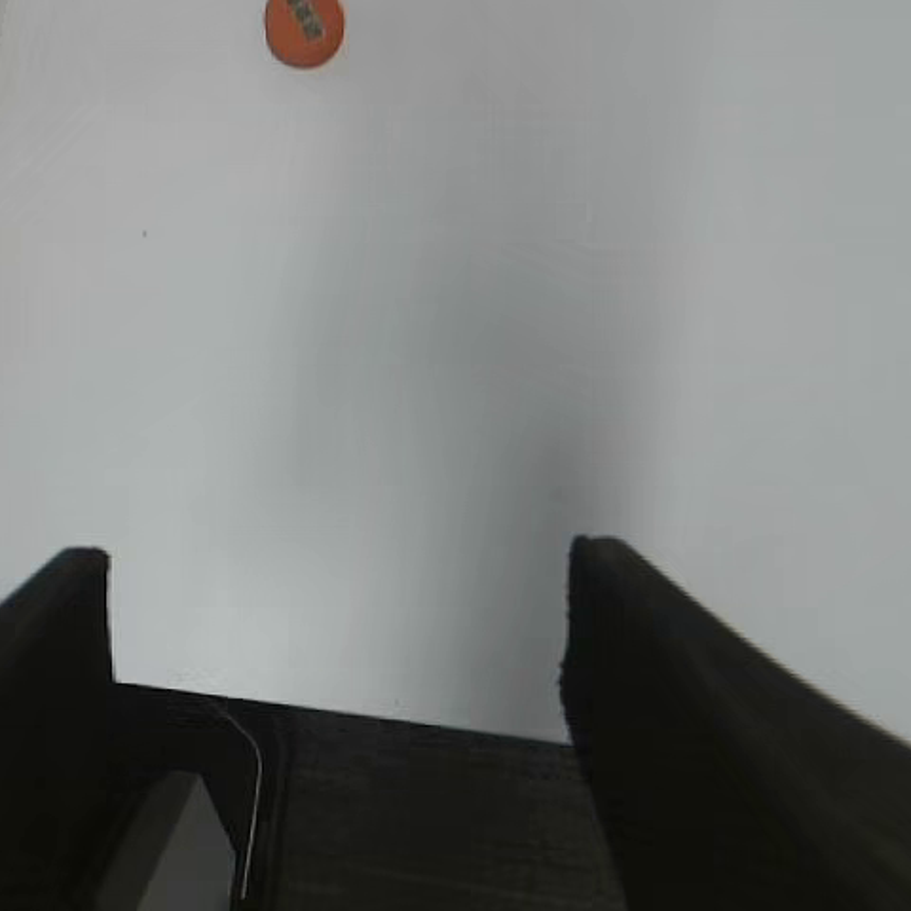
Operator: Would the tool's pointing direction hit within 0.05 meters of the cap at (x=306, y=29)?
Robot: No.
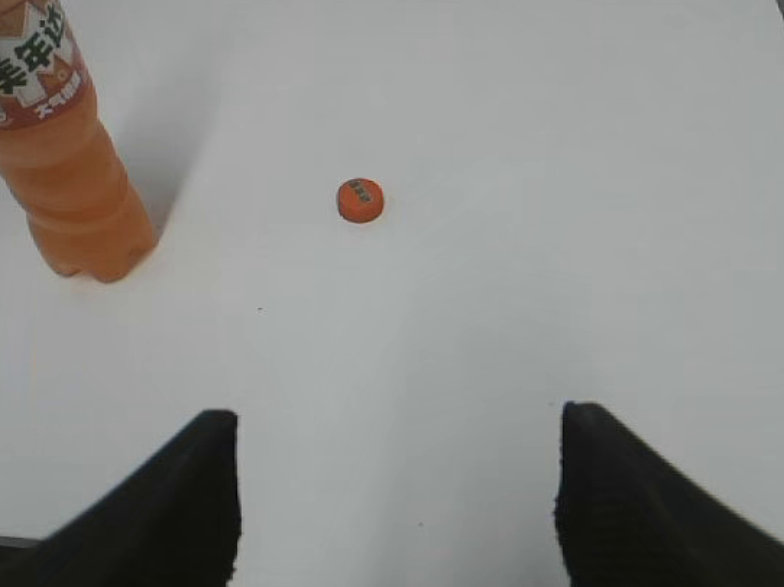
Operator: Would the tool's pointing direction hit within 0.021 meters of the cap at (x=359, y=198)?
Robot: No.
